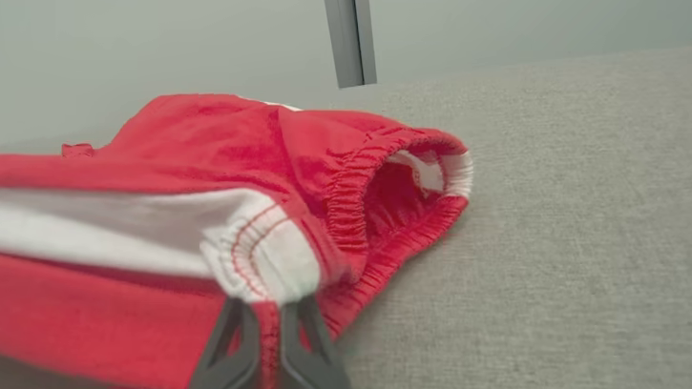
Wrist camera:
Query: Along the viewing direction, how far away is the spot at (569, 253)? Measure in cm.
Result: The depth is 20.1 centimeters.
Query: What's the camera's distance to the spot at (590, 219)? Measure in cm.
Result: The camera is 21.6 centimeters from the spot at (590, 219).
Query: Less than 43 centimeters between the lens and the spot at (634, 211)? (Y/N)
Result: Y
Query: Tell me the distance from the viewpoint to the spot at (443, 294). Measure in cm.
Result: Depth: 18.9 centimeters.
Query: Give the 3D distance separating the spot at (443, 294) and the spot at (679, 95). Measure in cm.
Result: Close to 21.3 centimeters.
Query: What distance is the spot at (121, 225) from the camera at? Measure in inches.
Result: That's 4.5 inches.
